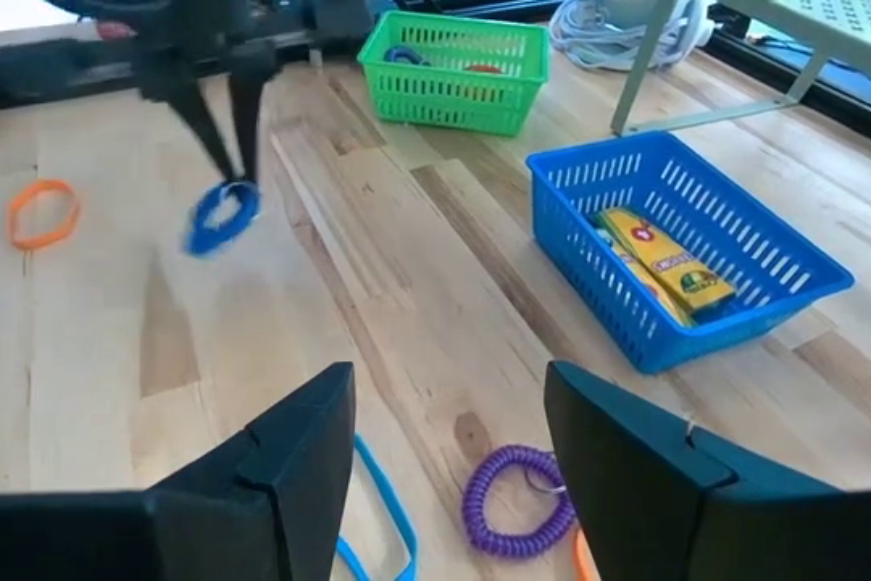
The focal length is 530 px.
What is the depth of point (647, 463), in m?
0.069
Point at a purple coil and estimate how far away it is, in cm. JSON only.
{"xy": [505, 546], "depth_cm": 21.9}
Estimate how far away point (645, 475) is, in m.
0.070
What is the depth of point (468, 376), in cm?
28.5
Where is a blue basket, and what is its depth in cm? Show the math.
Pixel: (637, 171)
Endpoints: (588, 301), (736, 184)
Apparent span = sqrt((736 - 588)**2 + (301 - 184)**2) = 189 px
Real span ~ 11.8 cm
Distance = focal length * real span / apparent span = 530 * 11.8 / 189 = 33.1 cm
